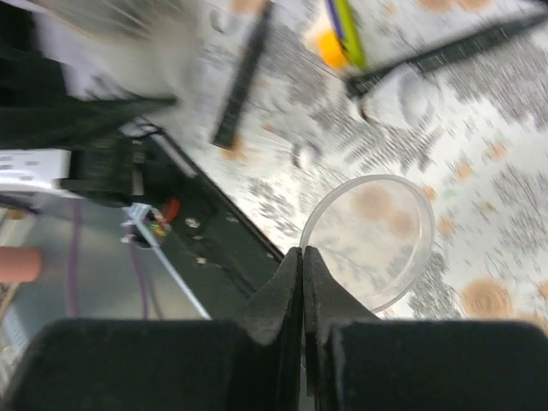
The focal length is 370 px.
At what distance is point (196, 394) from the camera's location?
0.101 ft

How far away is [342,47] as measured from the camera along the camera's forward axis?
0.416m

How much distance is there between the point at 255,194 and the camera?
0.481m

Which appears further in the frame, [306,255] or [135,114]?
[135,114]

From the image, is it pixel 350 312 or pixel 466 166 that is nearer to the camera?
pixel 350 312

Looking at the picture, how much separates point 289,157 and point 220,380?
0.437 metres

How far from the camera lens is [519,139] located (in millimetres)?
327

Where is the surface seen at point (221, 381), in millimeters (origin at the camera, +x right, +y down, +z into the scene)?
(-4, 15, 31)

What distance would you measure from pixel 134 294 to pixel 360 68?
0.452 m

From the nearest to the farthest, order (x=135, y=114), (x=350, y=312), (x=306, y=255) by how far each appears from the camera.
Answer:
(x=350, y=312) → (x=306, y=255) → (x=135, y=114)

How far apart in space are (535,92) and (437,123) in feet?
0.298

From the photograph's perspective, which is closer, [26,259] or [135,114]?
[135,114]

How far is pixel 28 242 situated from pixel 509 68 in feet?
2.774

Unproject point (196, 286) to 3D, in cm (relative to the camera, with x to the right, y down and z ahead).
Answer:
(-10.3, 10.9, 50.7)

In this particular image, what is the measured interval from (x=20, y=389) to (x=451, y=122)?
1.312 feet

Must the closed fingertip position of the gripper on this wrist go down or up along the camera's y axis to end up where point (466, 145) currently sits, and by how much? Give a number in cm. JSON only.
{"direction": "up", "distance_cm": 7.9}

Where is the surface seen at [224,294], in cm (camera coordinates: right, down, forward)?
(-6.2, 11.4, 48.1)

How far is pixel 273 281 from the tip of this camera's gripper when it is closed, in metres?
0.046

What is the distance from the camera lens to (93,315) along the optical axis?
62.0 cm

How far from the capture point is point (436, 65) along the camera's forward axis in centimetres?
36.5

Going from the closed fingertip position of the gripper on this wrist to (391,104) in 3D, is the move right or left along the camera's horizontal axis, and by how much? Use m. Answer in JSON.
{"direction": "right", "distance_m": 0.101}

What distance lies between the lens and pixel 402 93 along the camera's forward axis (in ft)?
1.138

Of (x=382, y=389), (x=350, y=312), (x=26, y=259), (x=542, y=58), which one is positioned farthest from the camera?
(x=26, y=259)

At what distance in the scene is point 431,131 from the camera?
1.220 feet

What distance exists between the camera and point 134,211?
0.603m

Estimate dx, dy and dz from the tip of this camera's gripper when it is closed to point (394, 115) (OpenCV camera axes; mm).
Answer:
(105, -108, 205)

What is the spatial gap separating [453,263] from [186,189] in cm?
36.4
